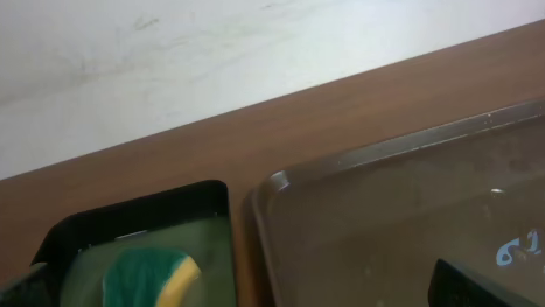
From the lens, point [149, 155] is about 55 cm away.
Point [494, 18] lies at roughly 67 cm from the camera.
Of point [453, 172] and point [228, 82], the camera is closer to point [453, 172].
Of point [242, 88] and point [249, 141], the one with the larger depth is point [242, 88].
